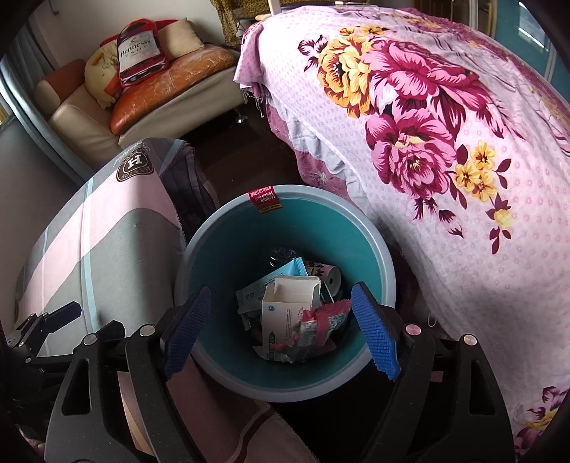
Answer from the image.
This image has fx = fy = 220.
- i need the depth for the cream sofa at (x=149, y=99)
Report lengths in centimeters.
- 67.6 centimeters
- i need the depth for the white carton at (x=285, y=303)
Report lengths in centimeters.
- 25.3 centimeters
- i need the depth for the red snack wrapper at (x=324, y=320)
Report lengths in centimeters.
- 25.4 centimeters
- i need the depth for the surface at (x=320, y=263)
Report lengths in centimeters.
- 37.0 centimeters
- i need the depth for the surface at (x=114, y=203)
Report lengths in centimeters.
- 24.0 centimeters
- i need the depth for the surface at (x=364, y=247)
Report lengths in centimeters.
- 23.3 centimeters
